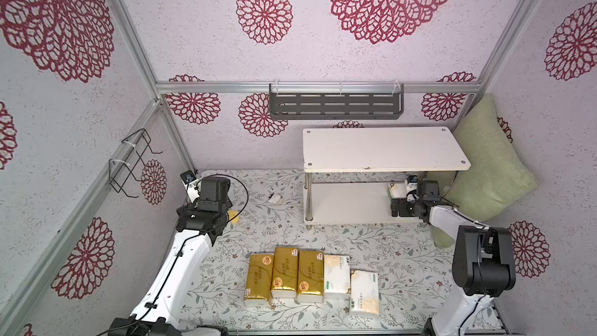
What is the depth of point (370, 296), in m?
0.81
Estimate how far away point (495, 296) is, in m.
0.52
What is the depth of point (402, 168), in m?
0.77
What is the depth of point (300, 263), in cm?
87.4
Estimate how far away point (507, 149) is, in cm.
77.9
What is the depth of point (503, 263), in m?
0.51
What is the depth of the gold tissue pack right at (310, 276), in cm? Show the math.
Edge pixels: (298, 276), (323, 277)
Actual size: about 8.2 cm
Apparent size = sqrt((323 - 298)^2 + (277 - 276)^2) = 25 px
Focal length: about 260 px
Distance = focal length * actual size / apparent size = 260 * 8.2 / 25 = 85.3 cm
